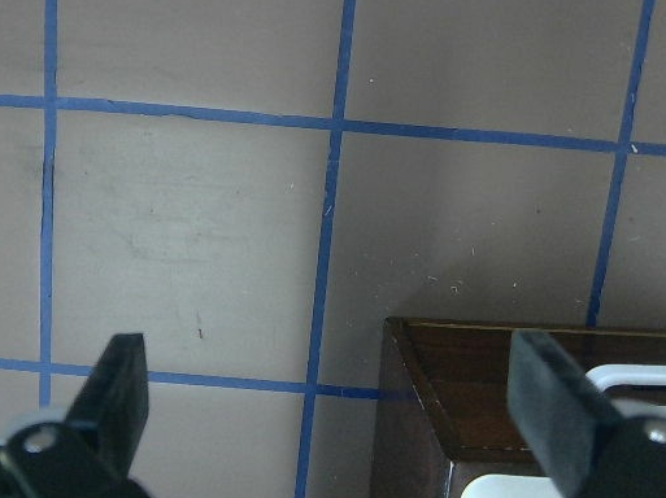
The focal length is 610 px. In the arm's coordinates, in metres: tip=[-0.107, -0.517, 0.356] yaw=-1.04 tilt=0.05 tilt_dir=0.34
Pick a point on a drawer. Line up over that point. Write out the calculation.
Drawer: pixel (482, 389)
Going straight down, the gripper lands at: (303, 171)
Offset right in the picture ≈ 0.116 m
Offset up in the picture ≈ -0.132 m
Picture right, in the arm's axes = (cos(yaw), sin(yaw)) = (cos(-1.04), sin(-1.04)) = (0.506, -0.862)
Picture up, in the arm's axes = (-sin(yaw), cos(yaw)) = (0.862, 0.506)
Move = offset right * picture right + offset up * picture up = 0.116 * (0.506, -0.862) + (-0.132) * (0.862, 0.506) = (-0.055, -0.167) m
Goal = tip + move = (-0.107, -0.517) + (-0.055, -0.167) = (-0.162, -0.684) m
Distance to move = sqrt((-0.055)^2 + (-0.167)^2) = 0.176 m
Lined up before the move (within 0.02 m)? 0.176 >= 0.02, so no
